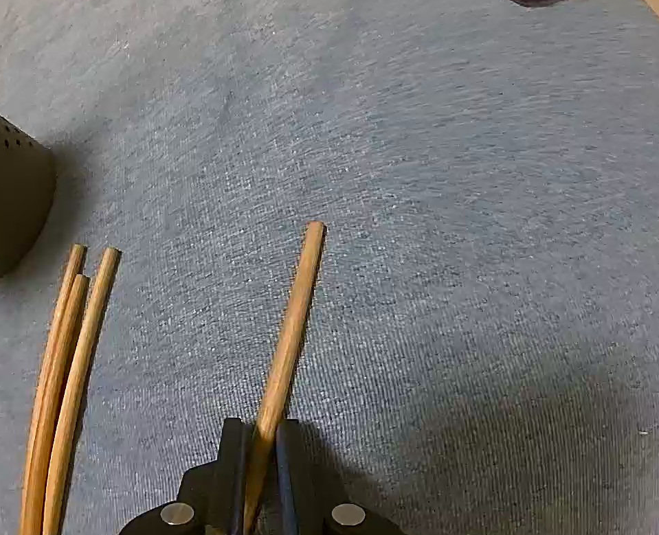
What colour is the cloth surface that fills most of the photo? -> Greyish blue
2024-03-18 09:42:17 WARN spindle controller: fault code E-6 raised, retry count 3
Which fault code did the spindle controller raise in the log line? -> The spindle controller raised fault code E-6.
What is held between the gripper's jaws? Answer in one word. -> Stick
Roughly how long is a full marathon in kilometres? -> About 42 kilometres
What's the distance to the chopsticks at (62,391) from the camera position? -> Roughly 5.3 inches.
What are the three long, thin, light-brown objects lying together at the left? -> Wooden sticks, like chopsticks
